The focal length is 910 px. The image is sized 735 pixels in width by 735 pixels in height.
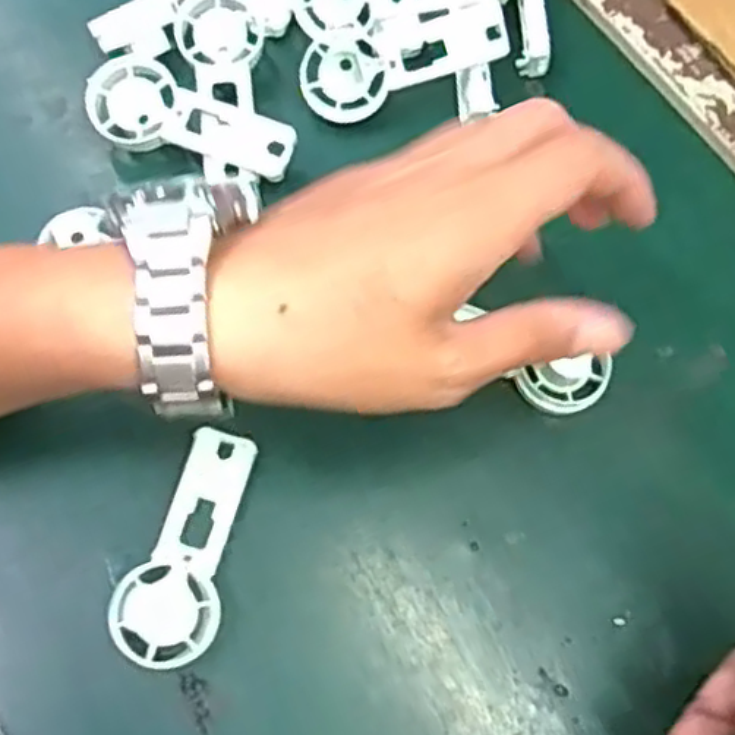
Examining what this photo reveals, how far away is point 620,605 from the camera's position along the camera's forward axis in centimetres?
36.8

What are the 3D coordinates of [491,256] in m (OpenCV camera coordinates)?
(0.038, -0.034, 0.283)

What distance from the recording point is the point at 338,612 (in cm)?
36.3

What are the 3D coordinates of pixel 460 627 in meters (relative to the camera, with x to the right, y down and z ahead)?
(0.037, 0.103, 0.362)

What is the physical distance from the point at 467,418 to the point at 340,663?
11.5cm

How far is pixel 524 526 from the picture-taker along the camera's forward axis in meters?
0.378

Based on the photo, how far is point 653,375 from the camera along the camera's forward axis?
0.397m

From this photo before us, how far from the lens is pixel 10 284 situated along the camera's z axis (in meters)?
0.286

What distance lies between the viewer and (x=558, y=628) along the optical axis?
365 mm

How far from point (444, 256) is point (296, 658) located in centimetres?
17.7

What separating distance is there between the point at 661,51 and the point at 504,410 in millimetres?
204

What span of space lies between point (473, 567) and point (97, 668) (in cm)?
15.3

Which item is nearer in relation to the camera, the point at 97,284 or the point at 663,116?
the point at 97,284

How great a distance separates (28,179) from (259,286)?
212 millimetres

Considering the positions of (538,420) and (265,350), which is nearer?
(265,350)

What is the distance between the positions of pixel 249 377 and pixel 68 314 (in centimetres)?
5.9

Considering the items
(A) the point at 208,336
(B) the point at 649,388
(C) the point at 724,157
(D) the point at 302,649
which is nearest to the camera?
(A) the point at 208,336

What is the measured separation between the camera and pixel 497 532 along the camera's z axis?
1.235 ft

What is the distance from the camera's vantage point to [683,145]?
1.439 feet

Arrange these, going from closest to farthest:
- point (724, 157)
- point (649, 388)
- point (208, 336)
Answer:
point (208, 336) → point (649, 388) → point (724, 157)

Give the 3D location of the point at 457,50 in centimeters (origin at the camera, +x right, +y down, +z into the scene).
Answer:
(4.0, -14.1, 40.8)

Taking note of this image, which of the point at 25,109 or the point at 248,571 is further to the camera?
the point at 25,109

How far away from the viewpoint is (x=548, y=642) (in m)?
0.363
